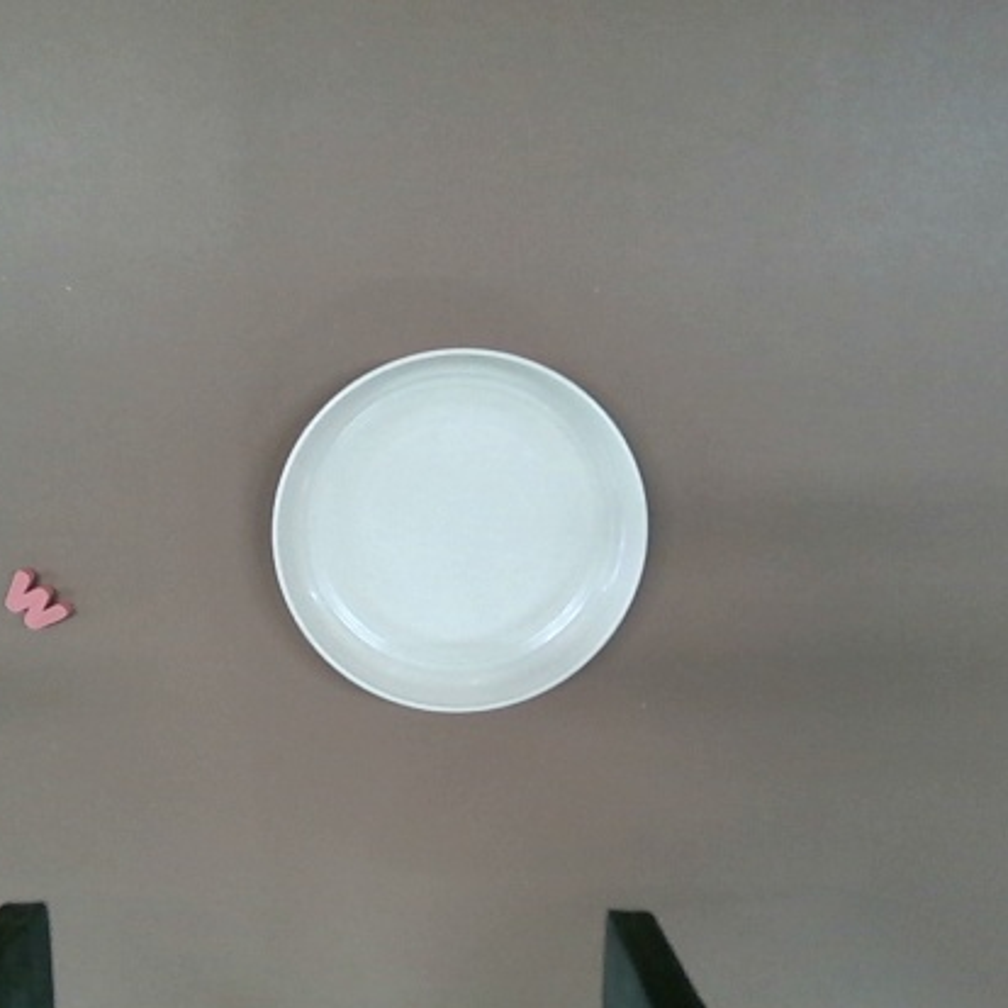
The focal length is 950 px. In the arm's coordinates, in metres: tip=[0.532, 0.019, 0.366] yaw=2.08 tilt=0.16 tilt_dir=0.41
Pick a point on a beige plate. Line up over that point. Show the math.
Beige plate: at (463, 532)
Going straight down, the gripper lands at: (380, 516)
Gap right in the picture: about 0.045 m
Gap up in the picture: about -0.009 m
Picture right, in the arm's axes = (cos(yaw), sin(yaw)) = (cos(2.08), sin(2.08)) = (-0.487, 0.873)
Picture up, in the arm's axes = (-sin(yaw), cos(yaw)) = (-0.873, -0.487)
Move = gap right * picture right + gap up * picture up = 0.045 * (-0.487, 0.873) + (-0.009) * (-0.873, -0.487) = (-0.014, 0.044) m
Goal = tip + move = (0.532, 0.019) + (-0.014, 0.044) = (0.518, 0.063) m
Distance to move = sqrt((-0.014)^2 + 0.044^2) = 0.046 m
Already lined up (within 0.02 m)? 0.046 >= 0.02, so no
